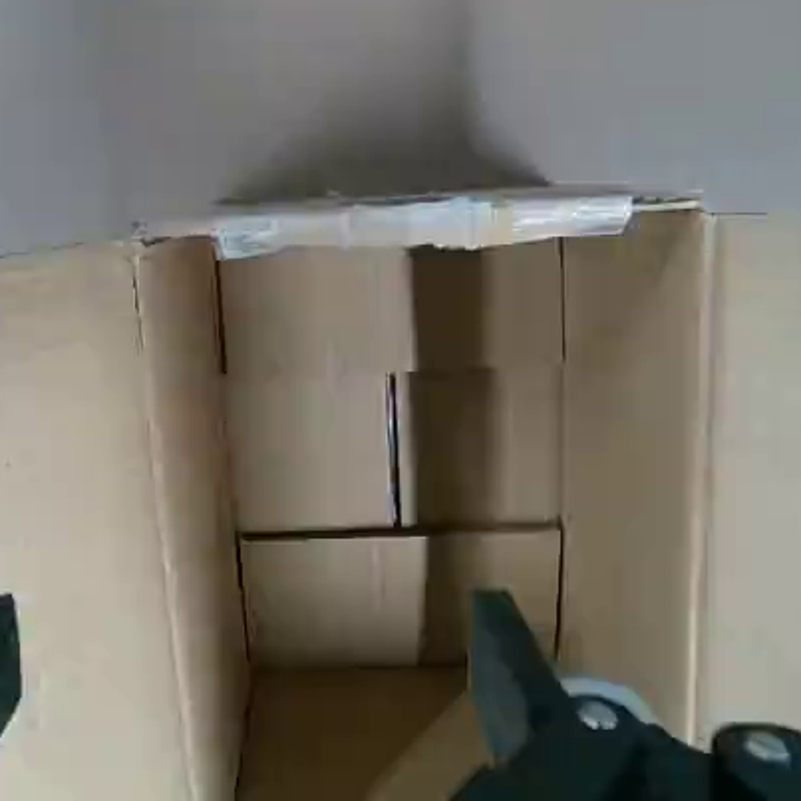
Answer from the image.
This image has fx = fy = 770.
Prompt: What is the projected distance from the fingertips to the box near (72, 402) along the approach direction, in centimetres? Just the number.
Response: 14.6

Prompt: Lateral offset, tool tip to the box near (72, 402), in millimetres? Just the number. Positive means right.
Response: -78

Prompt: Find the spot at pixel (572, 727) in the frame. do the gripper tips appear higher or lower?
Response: higher

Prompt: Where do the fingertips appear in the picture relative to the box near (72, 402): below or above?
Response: below

